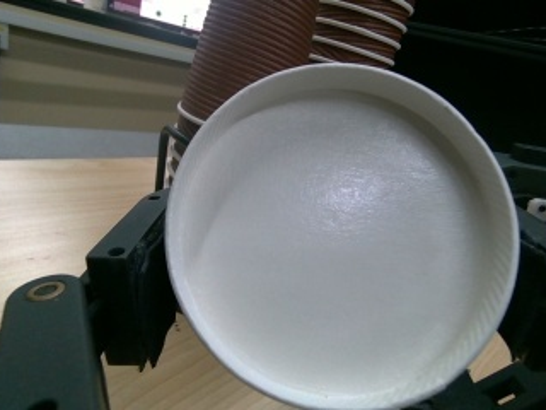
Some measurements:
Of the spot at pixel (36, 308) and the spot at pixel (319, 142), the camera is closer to the spot at pixel (36, 308).
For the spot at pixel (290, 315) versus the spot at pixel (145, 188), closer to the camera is the spot at pixel (290, 315).
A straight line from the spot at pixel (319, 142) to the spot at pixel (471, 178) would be 1.4 in long.
